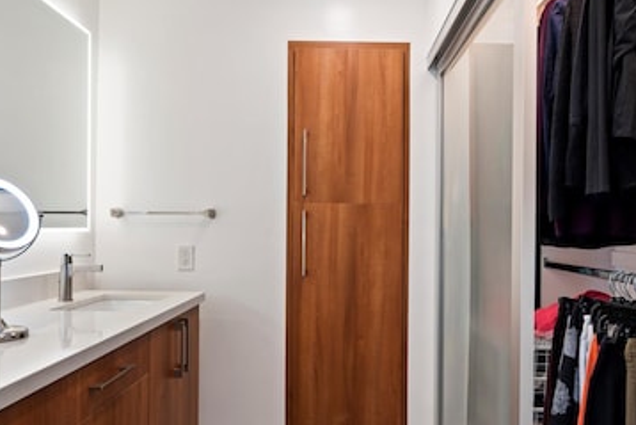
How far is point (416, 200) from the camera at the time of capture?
2.68m

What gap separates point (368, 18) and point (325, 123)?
0.60 metres

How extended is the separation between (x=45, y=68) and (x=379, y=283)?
1.81 m

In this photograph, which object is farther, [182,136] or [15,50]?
[182,136]

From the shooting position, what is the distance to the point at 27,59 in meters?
2.21

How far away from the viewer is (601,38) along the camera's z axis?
1072mm

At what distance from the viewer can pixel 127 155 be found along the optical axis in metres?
2.75

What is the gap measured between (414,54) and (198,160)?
4.11ft

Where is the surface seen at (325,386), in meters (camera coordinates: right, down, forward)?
(0.05, 0.90, 2.62)

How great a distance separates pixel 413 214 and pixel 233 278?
99cm

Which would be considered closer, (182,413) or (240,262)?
(182,413)

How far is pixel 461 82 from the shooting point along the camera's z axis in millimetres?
2172

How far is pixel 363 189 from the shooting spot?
268 cm

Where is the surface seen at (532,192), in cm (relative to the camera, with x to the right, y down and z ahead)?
(56, -5, 132)

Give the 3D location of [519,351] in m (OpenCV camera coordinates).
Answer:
(0.54, 0.37, 1.33)

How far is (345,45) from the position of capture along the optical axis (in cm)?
272

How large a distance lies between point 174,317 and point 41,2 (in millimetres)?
1450

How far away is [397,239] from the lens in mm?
2665

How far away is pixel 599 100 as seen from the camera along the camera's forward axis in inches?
41.3

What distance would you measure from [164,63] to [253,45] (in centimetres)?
47

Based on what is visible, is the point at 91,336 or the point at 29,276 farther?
the point at 29,276

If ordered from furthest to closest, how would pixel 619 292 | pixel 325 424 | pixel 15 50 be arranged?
1. pixel 325 424
2. pixel 15 50
3. pixel 619 292

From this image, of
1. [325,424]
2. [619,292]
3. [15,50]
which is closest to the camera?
[619,292]
